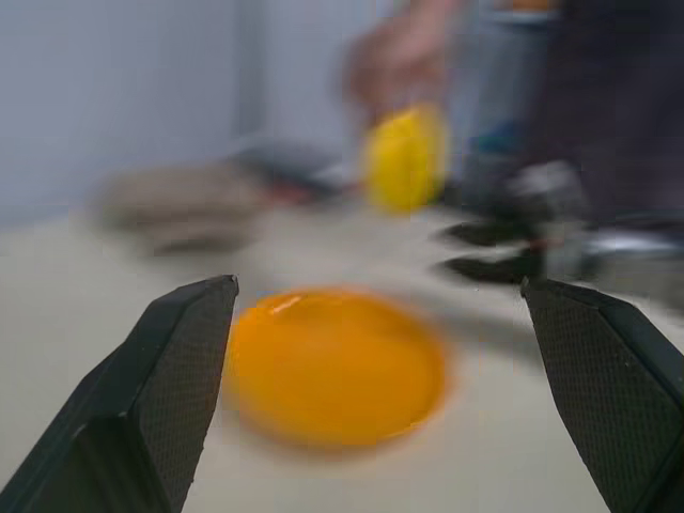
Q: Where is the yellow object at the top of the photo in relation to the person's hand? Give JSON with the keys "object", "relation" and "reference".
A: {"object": "yellow object", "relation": "held in", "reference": "person's hand"}
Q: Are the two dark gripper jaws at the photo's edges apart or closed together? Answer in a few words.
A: Apart, with a wide gap
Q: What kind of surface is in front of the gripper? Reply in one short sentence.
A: It is a pale, plain, flat surface like a tabletop.
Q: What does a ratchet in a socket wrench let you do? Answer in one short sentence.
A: It lets you keep turning a fastener one way by swinging the handle back and forth without lifting the wrench off.
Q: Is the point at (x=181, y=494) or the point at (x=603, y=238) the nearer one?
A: That's the point at (x=181, y=494).
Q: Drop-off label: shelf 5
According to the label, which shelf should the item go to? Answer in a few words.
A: Shelf 5
